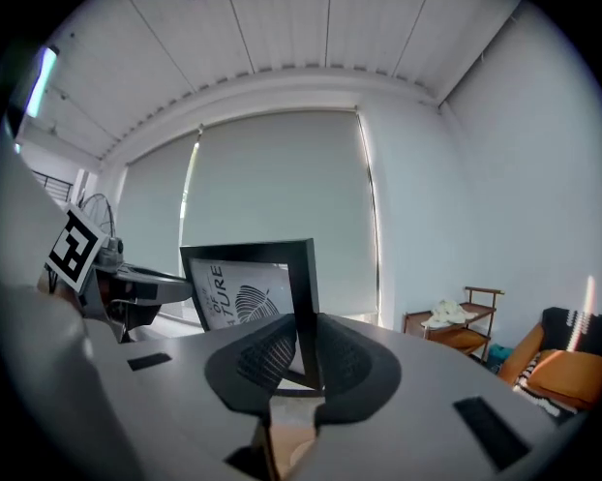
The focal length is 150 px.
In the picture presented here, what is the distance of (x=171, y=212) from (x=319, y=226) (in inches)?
67.48

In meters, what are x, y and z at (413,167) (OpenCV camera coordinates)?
(1.001, -0.650, 1.030)

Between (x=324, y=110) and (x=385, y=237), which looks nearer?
(x=385, y=237)

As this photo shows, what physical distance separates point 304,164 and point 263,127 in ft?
2.30

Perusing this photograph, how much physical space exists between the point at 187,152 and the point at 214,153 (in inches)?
19.88

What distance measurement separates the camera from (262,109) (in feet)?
4.50

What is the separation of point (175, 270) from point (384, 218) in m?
2.18

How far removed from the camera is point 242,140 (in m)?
1.38

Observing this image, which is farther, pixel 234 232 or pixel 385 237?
pixel 234 232

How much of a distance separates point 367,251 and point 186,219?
187.1 centimetres

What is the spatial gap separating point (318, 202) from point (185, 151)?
6.168 ft

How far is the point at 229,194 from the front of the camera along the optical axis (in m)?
1.34

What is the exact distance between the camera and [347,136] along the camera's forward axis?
1318 millimetres

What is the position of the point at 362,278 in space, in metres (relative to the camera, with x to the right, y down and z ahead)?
(0.541, 0.333, 1.209)

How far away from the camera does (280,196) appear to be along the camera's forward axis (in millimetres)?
1300

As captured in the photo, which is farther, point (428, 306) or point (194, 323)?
point (194, 323)

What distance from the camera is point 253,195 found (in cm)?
131.8

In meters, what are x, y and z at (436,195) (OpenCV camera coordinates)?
(1.215, -0.414, 1.004)

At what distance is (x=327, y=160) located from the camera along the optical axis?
1.30 meters

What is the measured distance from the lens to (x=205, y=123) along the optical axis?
1428mm

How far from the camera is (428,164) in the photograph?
1029 mm
